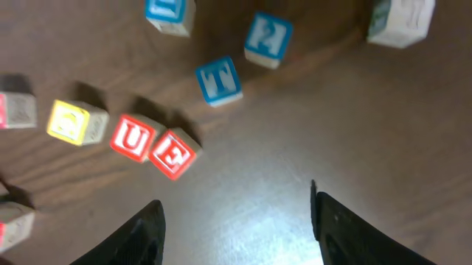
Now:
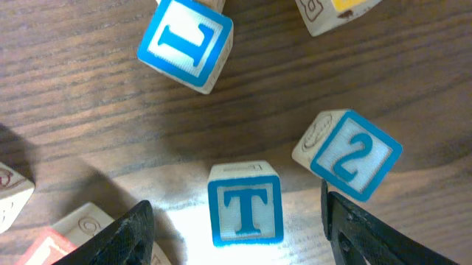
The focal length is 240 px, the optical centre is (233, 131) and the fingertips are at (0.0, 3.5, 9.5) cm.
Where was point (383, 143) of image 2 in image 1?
[281, 25]
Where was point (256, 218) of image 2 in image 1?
[224, 82]
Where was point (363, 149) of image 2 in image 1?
[271, 32]
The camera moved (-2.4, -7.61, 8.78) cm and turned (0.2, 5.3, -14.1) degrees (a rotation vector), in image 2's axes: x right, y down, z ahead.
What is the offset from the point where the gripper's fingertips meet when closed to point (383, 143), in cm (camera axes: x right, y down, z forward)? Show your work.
In image 1: (281, 25)
Lens distortion: small
Without the rotation = (281, 25) rotated by (-0.2, -5.3, 14.1) degrees = (282, 40)
Disparity in y = 40 - 143 = -103 px
Pixels from centre = 40 - 131 = -91 px
Depth = (focal length * move down - pixels from centre * move ahead) / disparity = (240 * (-7.61) - (-91) * 8.78) / (-103) = (-1826.4 - (-798.98)) / (-103) = -1027.42 / (-103) = 10.0 cm
Right of the camera = (x - centre x) * depth / focal length = (383 - 233) * 10.0 / 240 = 6.2 cm
Down from the camera = (y - centre y) * depth / focal length = (143 - 131) * 10.0 / 240 = 0.5 cm
From the fingertips = (right, down, depth) - fingertips = (6.2, 0.5, 10.0) - (0.0, 3.5, 9.5) = (6.2, -3.0, 0.5) cm
Would closing now pinch that exact spot? no
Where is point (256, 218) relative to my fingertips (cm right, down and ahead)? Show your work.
In image 1: (224, 82)
Lens distortion: small
Without the rotation = (224, 82) rotated by (-0.2, -5.3, 14.1) degrees = (214, 79)
Disparity in y = 79 - 218 = -139 px
Pixels from centre = 79 - 131 = -52 px
Depth = (focal length * move down - pixels from centre * move ahead) / disparity = (240 * (-7.61) - (-52) * 8.78) / (-139) = (-1826.4 - (-456.56)) / (-139) = -1369.84 / (-139) = 9.9 cm
Right of the camera = (x - centre x) * depth / focal length = (256 - 233) * 9.9 / 240 = 0.9 cm
Down from the camera = (y - centre y) * depth / focal length = (218 - 131) * 9.9 / 240 = 3.6 cm
From the fingertips = (right, down, depth) - fingertips = (0.9, 3.6, 9.9) - (0.0, 3.5, 9.5) = (0.9, 0.1, 0.4) cm
Would closing now pinch that exact spot? yes
